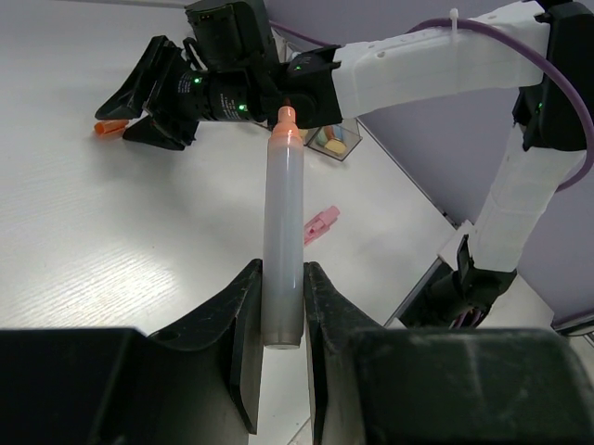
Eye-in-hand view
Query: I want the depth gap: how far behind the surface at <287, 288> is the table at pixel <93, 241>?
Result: Estimated 26.2 centimeters.
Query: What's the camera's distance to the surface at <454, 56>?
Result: I'd estimate 31.1 centimeters.
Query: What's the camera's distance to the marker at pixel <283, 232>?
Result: I'd estimate 12.5 centimeters.
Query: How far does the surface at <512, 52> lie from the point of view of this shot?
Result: 29.8 centimeters, roughly.
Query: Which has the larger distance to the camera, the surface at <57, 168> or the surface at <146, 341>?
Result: the surface at <57, 168>
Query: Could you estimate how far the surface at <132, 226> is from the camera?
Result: Around 41.2 centimeters.
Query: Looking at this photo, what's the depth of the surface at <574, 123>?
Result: The depth is 31.4 centimeters.
